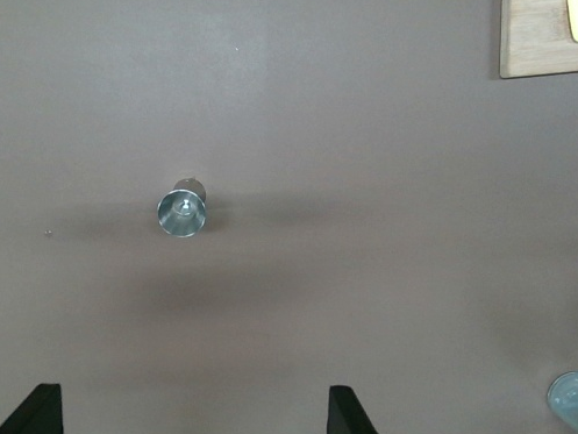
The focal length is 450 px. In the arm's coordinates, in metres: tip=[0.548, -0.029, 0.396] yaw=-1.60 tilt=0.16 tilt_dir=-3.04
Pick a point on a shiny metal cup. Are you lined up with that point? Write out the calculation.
Shiny metal cup: at (182, 211)
Where the gripper would land: (210, 192)
Offset right in the image ≈ -0.027 m
Offset up in the image ≈ 0.002 m
Image right, in the arm's axes = (cos(yaw), sin(yaw)) = (cos(-1.60), sin(-1.60)) = (-0.029, -1.000)
Image up, in the arm's axes = (-sin(yaw), cos(yaw)) = (1.000, -0.029)
Move = offset right * image right + offset up * image up = -0.027 * (-0.029, -1.000) + 0.002 * (1.000, -0.029) = (0.003, 0.027) m
New position = tip + move = (0.548, -0.029) + (0.003, 0.027) = (0.551, -0.002) m
Length of the move = sqrt(0.003^2 + 0.027^2) = 0.027 m
Lined up (within 0.02 m)? 0.027 >= 0.02, so no
